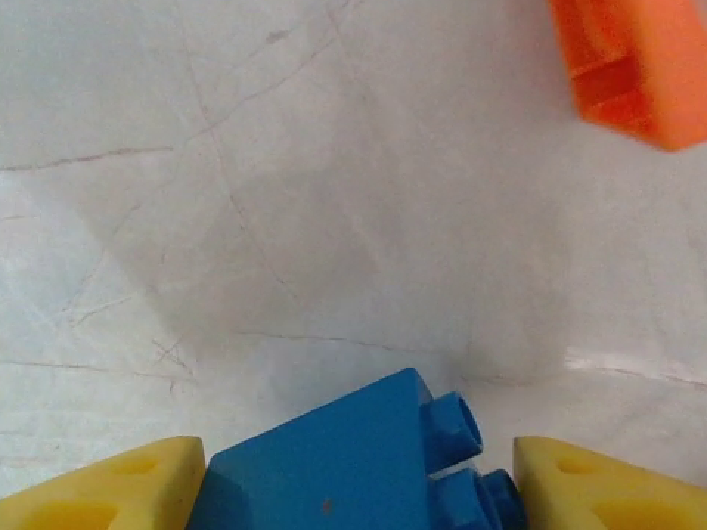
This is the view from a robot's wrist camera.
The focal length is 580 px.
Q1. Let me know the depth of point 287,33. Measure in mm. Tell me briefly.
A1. The z-distance from the camera to point 287,33 is 88 mm.

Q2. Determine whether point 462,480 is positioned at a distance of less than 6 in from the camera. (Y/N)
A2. Y

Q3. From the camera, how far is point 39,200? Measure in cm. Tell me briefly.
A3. Point 39,200 lies at roughly 10.0 cm from the camera.

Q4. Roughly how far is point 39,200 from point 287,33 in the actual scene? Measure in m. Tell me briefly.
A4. Point 39,200 and point 287,33 sit about 0.052 m from each other.

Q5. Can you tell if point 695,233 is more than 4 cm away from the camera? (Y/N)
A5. Y

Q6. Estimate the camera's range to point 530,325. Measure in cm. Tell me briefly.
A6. Along the camera's viewing axis, point 530,325 is 10.3 cm out.

